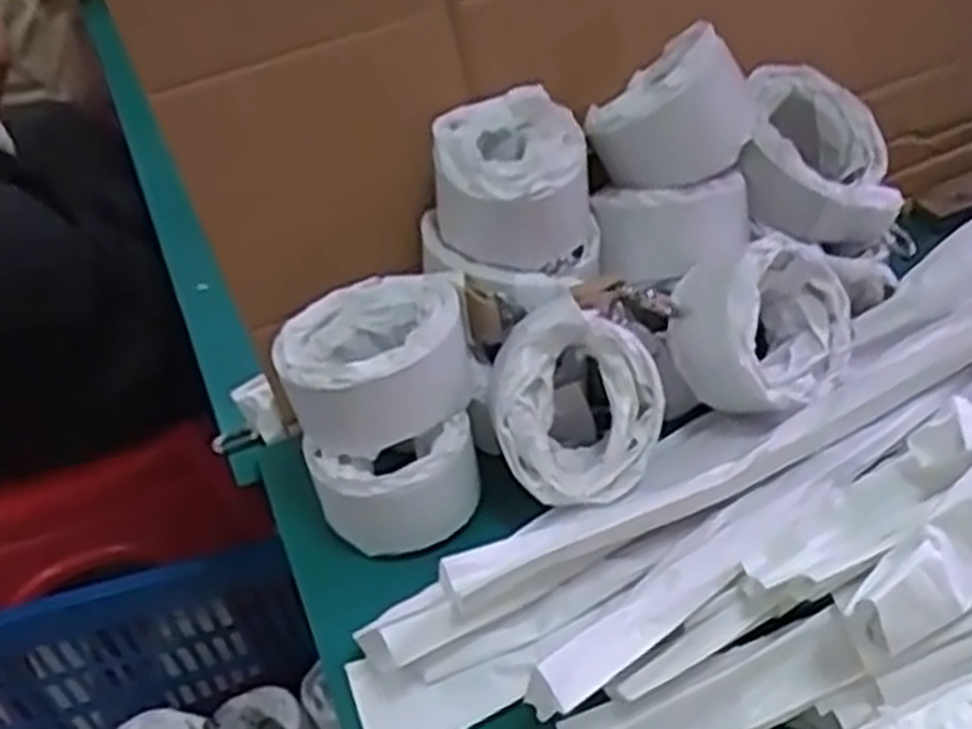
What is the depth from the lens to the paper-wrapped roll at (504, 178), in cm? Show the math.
Edge pixels: (522, 85), (522, 271)
Physical size across the line of sight ≈ 10.0 cm
Apparent size = 271 − 85 = 186 px
Focal length ≈ 1020 px
Depth = focal length × physical size / apparent size = 1020 × 10.0 / 186 = 54.8 cm
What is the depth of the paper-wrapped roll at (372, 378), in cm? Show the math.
Edge pixels: (290, 403), (466, 323)
Physical size across the line of sight ≈ 10.1 cm
Apparent size = √((466 − 290)² + (403 − 323)²) = 193 px
Depth = focal length × physical size / apparent size = 1020 × 10.1 / 193 = 53.4 cm
